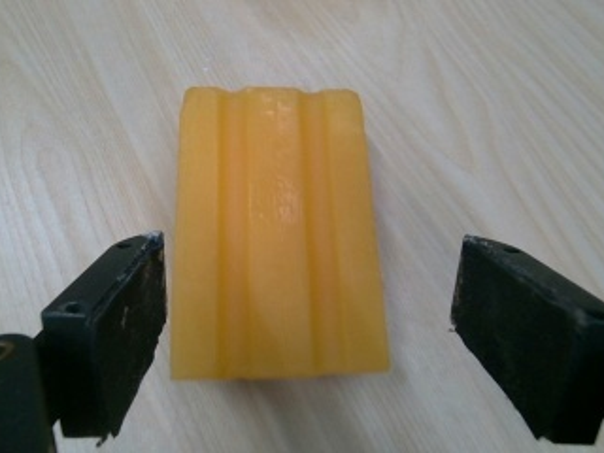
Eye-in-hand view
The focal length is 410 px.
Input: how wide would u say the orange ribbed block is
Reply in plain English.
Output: It's about 6.9 centimeters across.
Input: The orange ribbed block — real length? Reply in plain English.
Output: Probably 10.3 centimeters.
